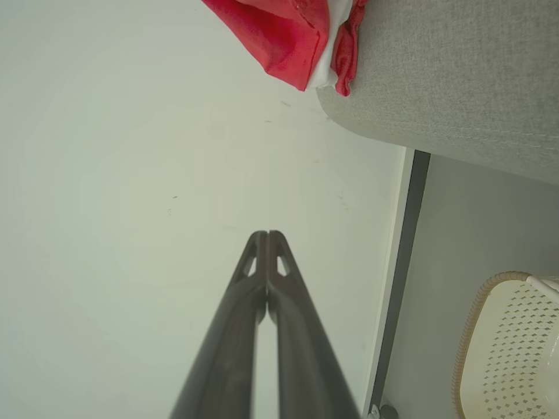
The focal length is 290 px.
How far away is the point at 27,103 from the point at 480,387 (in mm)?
946

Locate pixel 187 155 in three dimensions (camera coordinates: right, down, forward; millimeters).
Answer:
(-193, -114, 606)

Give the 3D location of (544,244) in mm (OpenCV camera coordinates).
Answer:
(437, 56, 458)

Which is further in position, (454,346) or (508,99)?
(454,346)

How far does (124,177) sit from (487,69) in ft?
2.05

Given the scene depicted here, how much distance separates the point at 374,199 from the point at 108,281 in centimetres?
68.4

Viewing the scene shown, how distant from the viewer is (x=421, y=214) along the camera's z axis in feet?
2.38

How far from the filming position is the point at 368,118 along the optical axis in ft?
1.02

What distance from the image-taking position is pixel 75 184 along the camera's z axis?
588 millimetres

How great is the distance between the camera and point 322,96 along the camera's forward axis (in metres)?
0.42

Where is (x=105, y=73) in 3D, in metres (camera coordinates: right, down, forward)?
(-0.318, -0.249, 0.528)

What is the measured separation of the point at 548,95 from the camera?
128 millimetres

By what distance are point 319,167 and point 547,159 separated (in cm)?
51.9

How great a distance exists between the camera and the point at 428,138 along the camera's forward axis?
0.790 feet

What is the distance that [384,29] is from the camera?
22.5cm

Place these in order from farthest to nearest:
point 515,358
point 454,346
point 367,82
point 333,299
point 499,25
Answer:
point 333,299 → point 454,346 → point 515,358 → point 367,82 → point 499,25

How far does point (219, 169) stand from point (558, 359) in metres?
0.69

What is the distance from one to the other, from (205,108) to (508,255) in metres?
0.64

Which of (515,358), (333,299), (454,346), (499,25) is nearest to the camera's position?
(499,25)

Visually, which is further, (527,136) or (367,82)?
(367,82)

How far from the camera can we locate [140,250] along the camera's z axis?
2.177 ft

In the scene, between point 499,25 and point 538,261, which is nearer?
point 499,25

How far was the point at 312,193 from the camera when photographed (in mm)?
683
